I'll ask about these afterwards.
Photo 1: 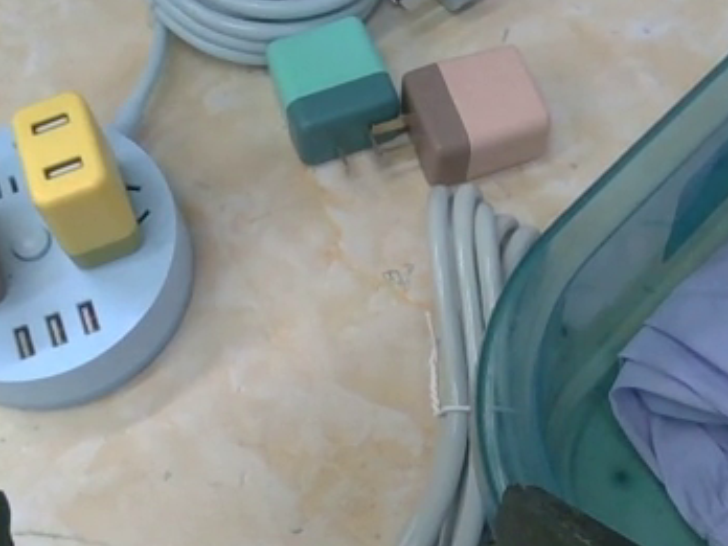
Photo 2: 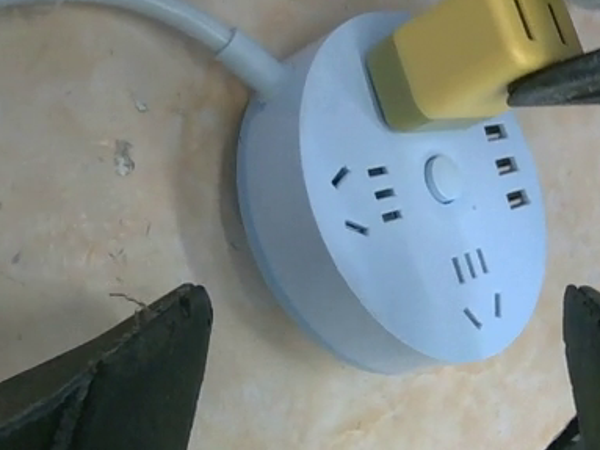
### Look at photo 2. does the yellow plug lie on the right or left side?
right

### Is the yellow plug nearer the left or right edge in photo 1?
left

